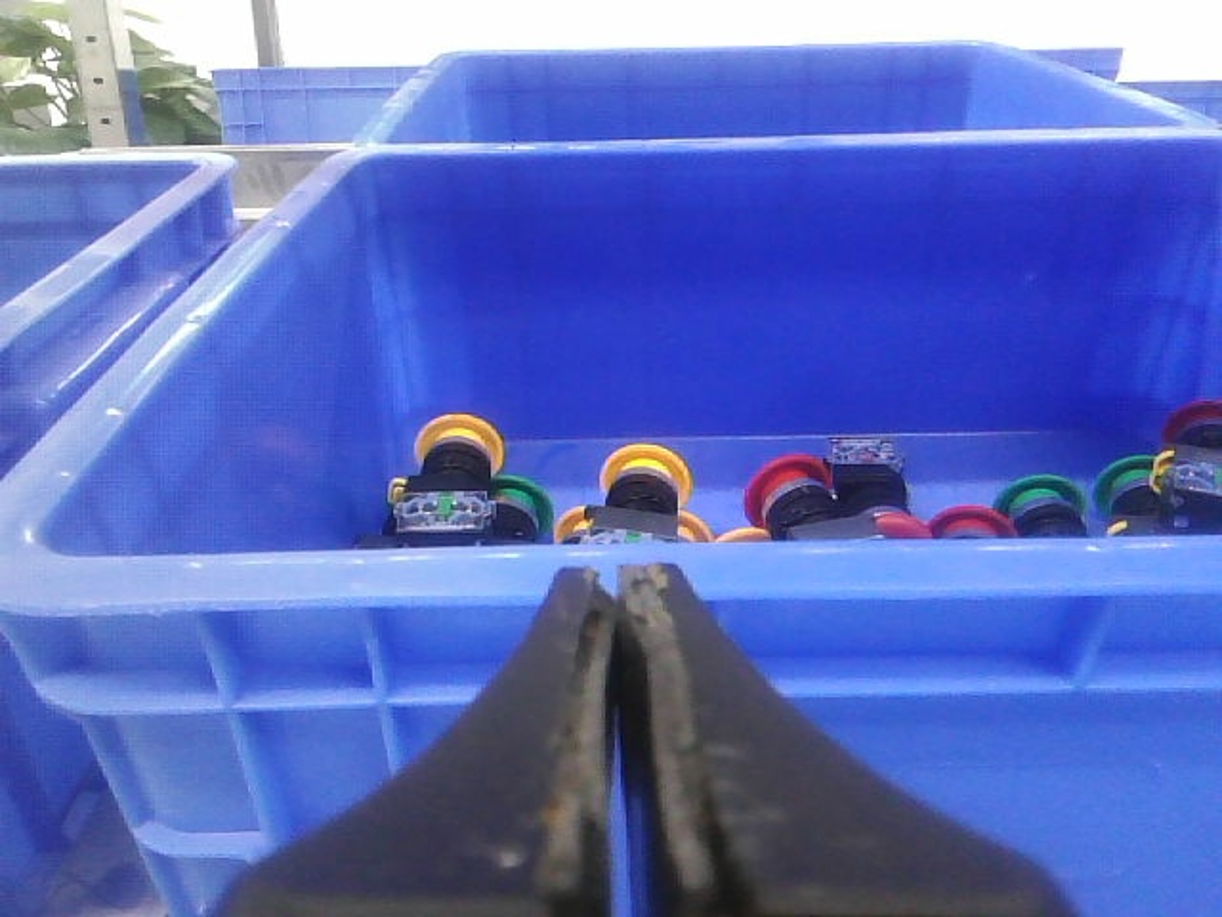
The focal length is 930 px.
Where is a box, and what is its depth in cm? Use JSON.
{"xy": [510, 96], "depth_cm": 73.2}
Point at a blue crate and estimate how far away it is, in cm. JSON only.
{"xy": [270, 104], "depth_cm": 121.8}
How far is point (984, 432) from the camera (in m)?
0.511
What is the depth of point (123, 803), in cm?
20.8
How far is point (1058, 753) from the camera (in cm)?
20.0
